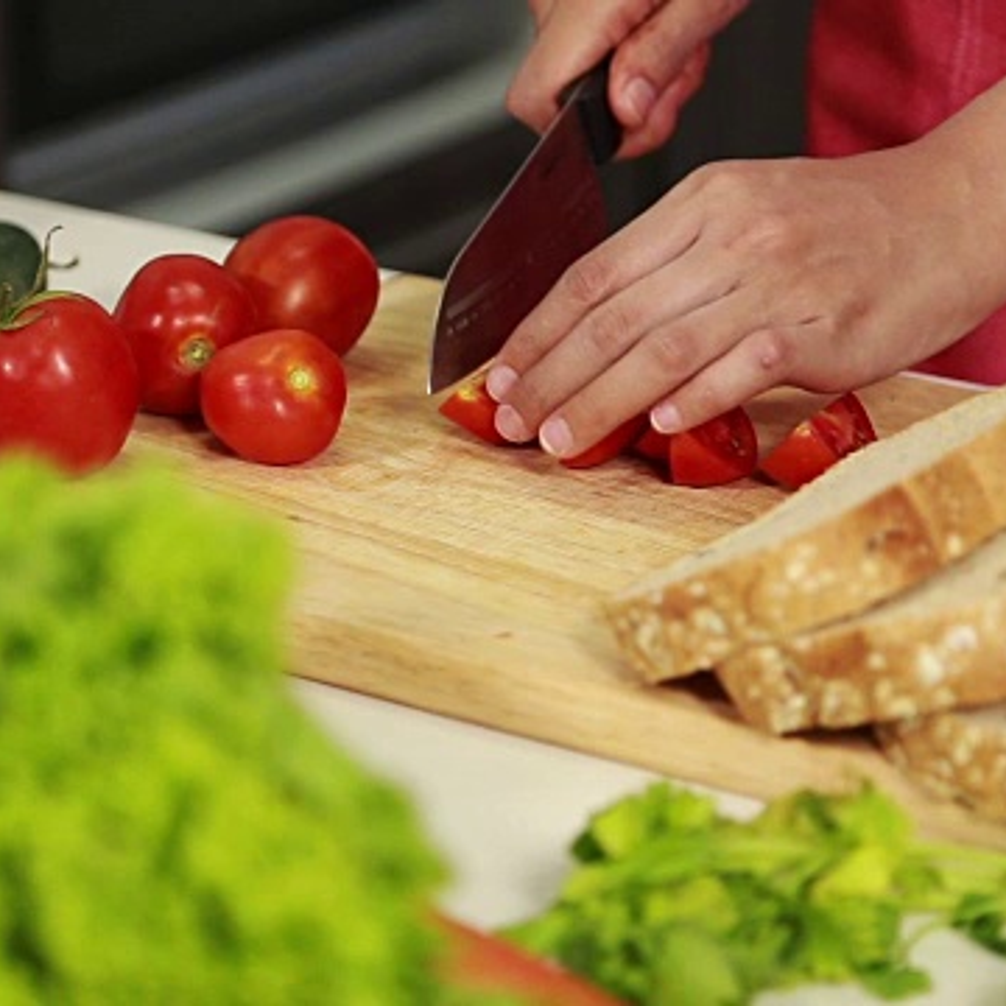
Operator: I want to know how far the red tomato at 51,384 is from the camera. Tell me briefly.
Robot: Relative to the camera, the red tomato at 51,384 sits at a depth of 99.5 cm.
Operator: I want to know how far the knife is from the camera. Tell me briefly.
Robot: The range from the camera to the knife is 107.2 cm.
